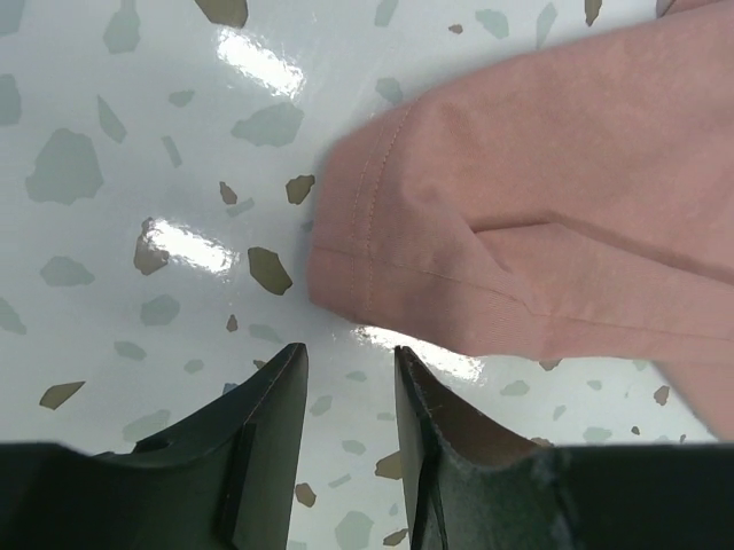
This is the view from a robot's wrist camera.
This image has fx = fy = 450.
How far is point 139,147 to point 658,62? Round it. -> The actual distance between point 139,147 and point 658,62 is close to 0.19 meters.
What's the depth to point 349,382? Round it. -> From the lens, point 349,382 is about 0.19 meters away.
Tell me the distance between point 665,241 and point 321,351. Round it. -> The distance of point 665,241 from point 321,351 is about 0.16 meters.
I want to know how far point 634,398 is from the camera. Round it. -> From the viewpoint of this photo, point 634,398 is 0.21 meters away.
Is point 658,62 nearer than 0.22 meters to the camera or not? -> yep
Of the two, point 321,351 and point 343,201, which is closest to the camera? -> In the depth comparison of point 321,351 and point 343,201, the closer one is point 343,201.
What's the camera's distance to point 139,147? Round it. -> Point 139,147 lies at roughly 0.15 meters from the camera.
